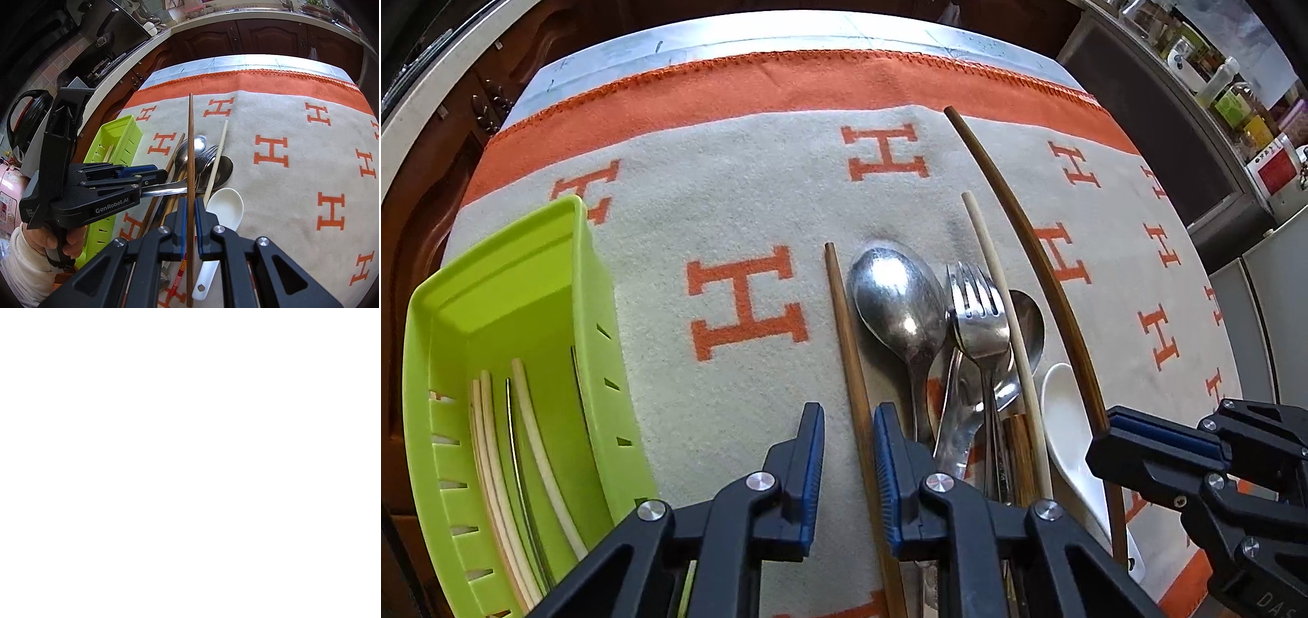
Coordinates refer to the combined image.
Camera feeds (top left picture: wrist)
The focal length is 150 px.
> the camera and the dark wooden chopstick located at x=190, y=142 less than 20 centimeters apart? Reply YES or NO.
YES
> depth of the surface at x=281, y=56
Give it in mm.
approximately 248 millimeters
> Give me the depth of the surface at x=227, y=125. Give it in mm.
approximately 203 millimeters
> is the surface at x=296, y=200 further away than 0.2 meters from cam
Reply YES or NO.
NO
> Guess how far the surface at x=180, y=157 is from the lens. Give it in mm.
approximately 202 millimeters
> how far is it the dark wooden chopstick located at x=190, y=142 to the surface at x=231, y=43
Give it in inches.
approximately 29.1 inches
